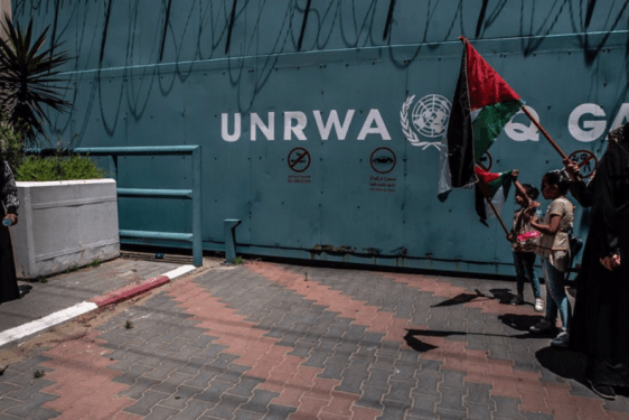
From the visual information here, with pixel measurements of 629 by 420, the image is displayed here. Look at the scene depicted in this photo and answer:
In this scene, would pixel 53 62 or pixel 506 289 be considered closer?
pixel 506 289

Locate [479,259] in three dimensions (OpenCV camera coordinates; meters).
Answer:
(2.48, 0.74, 6.57)

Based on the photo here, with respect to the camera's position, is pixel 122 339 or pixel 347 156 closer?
pixel 122 339

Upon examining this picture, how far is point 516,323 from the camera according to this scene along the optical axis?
16.0 feet

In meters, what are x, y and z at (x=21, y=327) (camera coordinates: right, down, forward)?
(-2.95, 1.19, 4.64)

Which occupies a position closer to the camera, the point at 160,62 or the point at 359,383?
the point at 359,383

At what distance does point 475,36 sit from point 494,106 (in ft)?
8.91

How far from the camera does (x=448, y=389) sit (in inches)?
138

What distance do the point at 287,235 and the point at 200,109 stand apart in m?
2.77

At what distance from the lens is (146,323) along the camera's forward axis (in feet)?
16.1

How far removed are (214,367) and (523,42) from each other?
5.80 m

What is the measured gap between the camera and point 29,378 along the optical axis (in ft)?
12.2

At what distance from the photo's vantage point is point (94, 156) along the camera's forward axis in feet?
28.4

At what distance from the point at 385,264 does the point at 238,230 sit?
104 inches

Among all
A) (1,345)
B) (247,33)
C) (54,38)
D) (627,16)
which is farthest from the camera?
(54,38)

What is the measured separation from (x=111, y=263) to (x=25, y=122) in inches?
131

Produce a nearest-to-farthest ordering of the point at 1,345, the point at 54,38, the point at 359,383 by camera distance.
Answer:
the point at 359,383
the point at 1,345
the point at 54,38

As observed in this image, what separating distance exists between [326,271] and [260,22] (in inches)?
170

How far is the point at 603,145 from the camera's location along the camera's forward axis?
586cm

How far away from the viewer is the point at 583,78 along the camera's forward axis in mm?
5916

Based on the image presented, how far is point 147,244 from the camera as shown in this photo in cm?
842

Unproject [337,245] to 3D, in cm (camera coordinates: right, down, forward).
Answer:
(38, 59, 731)

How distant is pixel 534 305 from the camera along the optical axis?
546cm
